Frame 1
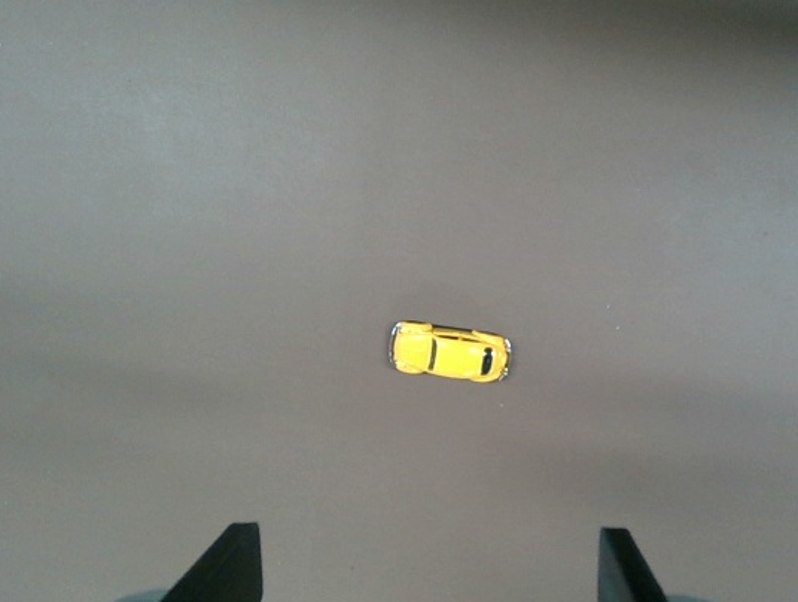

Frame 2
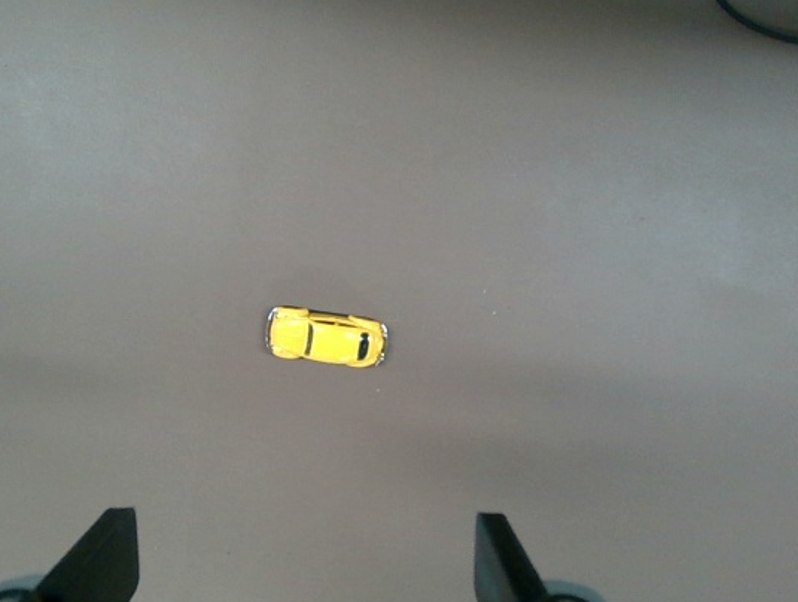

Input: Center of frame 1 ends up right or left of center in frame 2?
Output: left
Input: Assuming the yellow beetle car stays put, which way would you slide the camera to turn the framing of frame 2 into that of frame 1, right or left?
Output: left
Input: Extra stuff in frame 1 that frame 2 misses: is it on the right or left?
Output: left
